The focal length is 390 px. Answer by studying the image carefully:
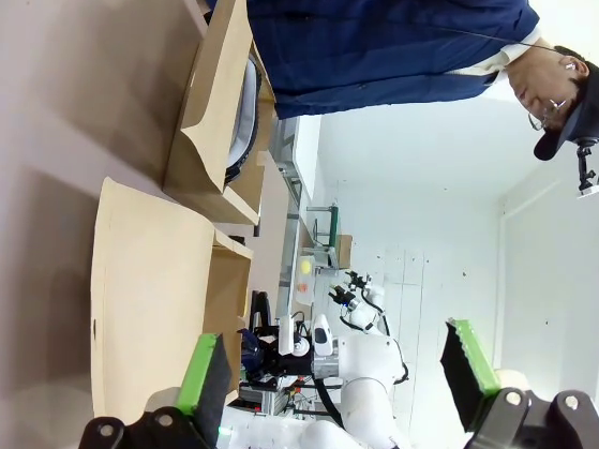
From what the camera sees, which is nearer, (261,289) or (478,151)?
(261,289)

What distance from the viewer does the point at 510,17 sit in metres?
0.55

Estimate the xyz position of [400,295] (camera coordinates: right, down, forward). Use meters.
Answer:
(0.998, 0.701, 3.729)

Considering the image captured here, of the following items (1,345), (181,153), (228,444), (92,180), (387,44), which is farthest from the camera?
(228,444)

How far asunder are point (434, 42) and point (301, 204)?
1764mm

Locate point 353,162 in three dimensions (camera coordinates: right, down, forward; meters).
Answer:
(0.514, -0.603, 3.704)

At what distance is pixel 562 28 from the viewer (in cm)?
189.5

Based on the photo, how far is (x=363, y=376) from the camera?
28.33 inches

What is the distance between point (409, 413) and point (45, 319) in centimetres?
380.0

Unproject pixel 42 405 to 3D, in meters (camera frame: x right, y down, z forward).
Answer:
(-0.236, 0.161, 0.271)

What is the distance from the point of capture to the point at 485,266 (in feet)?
12.14

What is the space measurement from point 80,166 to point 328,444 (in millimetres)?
864

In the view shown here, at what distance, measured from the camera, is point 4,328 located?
238 mm

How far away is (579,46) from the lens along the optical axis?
1978mm

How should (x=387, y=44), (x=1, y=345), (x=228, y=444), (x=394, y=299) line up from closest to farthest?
1. (x=1, y=345)
2. (x=387, y=44)
3. (x=228, y=444)
4. (x=394, y=299)

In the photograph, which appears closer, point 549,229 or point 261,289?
point 261,289

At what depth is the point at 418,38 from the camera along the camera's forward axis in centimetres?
61.5

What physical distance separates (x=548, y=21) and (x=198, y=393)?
2.78 m

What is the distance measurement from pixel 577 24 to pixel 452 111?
48.10 inches

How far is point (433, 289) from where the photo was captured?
370.0 centimetres

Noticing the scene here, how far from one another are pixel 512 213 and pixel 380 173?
148.3 centimetres

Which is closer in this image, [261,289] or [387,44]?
[387,44]

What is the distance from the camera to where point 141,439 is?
87 mm
